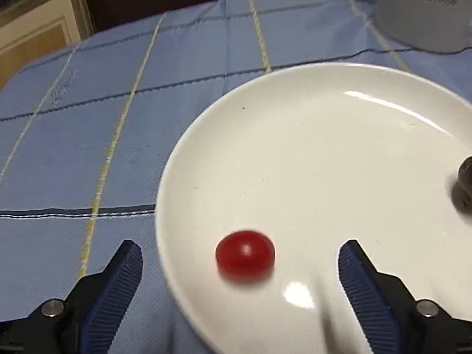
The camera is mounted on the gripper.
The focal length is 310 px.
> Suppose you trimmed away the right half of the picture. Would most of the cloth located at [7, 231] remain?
Yes.
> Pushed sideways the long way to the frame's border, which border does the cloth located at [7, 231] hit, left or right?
Right.
